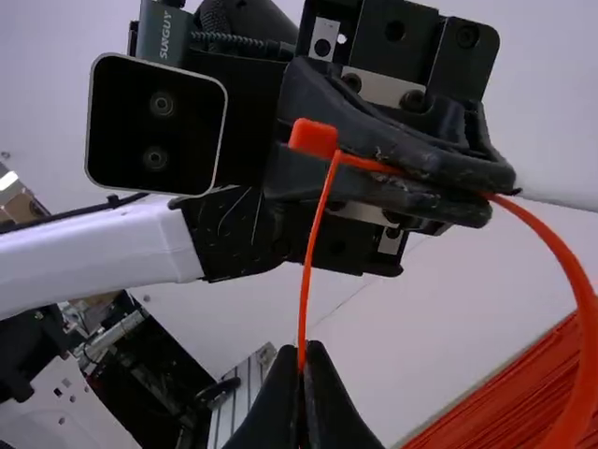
farther one between point (258,169) and point (87,32) = point (87,32)
point (87,32) / point (79,185) distance (millimetres) = 287
range to point (452,332) (millimetres) = 567
measured distance point (362,382) to point (428,114) (millimetres) = 573
point (423,18) depth (from camera) (millimetres) = 124
point (362,382) distance to camera (millimetres) = 605
3D dist point (258,169) to point (452,332) (millimetres) = 523
less depth (point (79,185) vs point (428,114)) = point (428,114)
